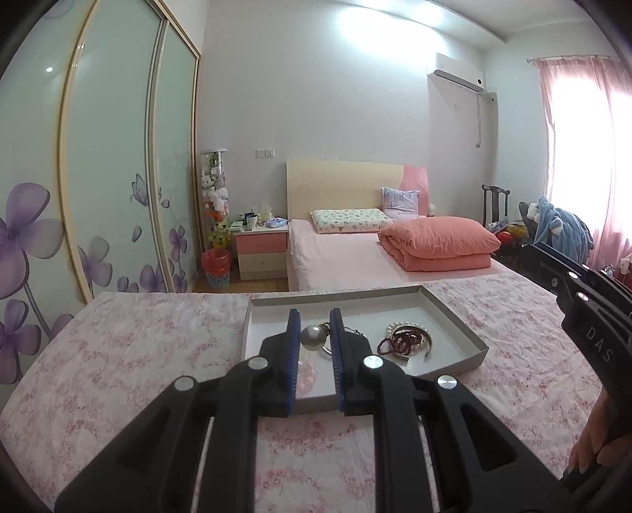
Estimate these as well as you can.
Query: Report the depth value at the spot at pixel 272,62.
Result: From the lens, the spot at pixel 272,62 is about 176cm away.
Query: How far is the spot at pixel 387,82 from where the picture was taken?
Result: Relative to the camera, the spot at pixel 387,82 sits at a depth of 196cm.
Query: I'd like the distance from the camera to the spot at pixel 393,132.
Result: The camera sees the spot at pixel 393,132 at a depth of 217cm.
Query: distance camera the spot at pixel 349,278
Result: From the viewpoint of this photo, the spot at pixel 349,278 is 123cm away.
